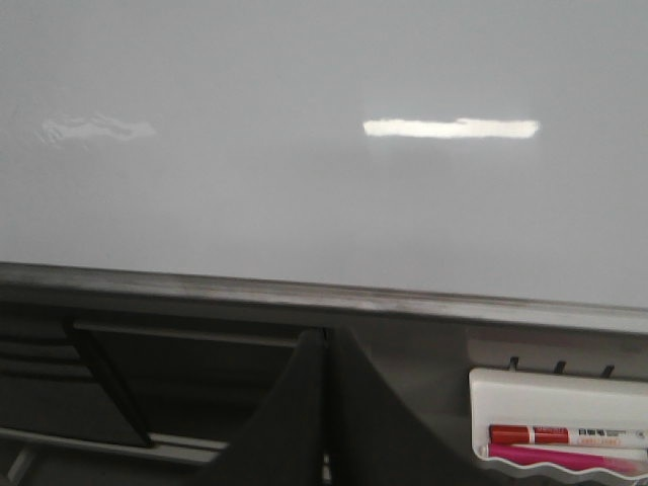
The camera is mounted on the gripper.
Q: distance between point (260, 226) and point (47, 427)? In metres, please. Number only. 0.558
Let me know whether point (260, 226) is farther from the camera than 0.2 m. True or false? True
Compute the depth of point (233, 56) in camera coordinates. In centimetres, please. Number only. 35.1
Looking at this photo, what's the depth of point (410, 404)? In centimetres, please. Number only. 52.6
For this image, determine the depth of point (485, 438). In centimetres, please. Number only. 43.6
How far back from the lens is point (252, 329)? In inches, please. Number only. 19.0
